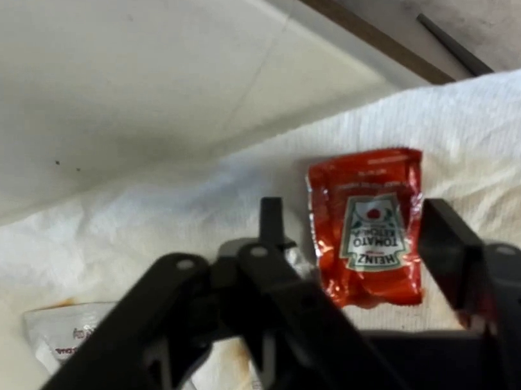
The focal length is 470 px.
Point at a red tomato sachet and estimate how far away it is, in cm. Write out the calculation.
Position in the image: (365, 185)
Endpoints: (312, 232), (419, 225)
Size in the image = √((419 - 312)² + (232 - 225)²) = 107 px
Real size ≈ 3.8 cm
Distance from the camera = focal length · real size / size in the image = 470 · 3.8 / 107 = 16.7 cm
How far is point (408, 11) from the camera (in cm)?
92.0
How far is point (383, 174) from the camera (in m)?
0.161
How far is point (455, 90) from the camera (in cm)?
14.8
